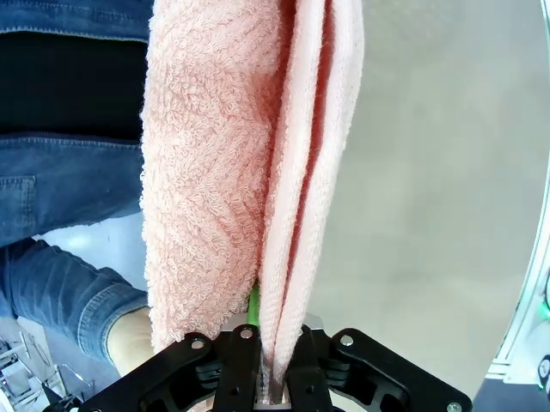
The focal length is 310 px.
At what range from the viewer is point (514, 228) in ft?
1.31

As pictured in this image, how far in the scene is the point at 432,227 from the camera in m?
0.45

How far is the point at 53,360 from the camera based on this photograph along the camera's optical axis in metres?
2.67

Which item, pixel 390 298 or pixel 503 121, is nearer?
pixel 503 121

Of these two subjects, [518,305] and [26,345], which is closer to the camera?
[518,305]

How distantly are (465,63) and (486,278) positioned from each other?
35.1 cm

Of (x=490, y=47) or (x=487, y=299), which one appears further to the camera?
(x=487, y=299)

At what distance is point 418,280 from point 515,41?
44.4 centimetres

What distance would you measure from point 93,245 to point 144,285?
56.0cm

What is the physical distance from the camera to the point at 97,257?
202.2 cm

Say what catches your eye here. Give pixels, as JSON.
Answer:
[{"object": "towel", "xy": [250, 172]}]

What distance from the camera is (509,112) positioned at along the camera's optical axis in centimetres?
37.6

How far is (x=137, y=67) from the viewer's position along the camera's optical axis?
362mm

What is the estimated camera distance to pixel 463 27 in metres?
0.38

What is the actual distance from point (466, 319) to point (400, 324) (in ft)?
0.40

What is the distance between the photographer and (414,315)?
47.9 centimetres

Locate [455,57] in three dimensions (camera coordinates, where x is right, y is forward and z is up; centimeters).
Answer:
(28.8, 39.3, 24.3)

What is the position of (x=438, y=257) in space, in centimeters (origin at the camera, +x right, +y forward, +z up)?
(26.7, 45.2, -7.5)
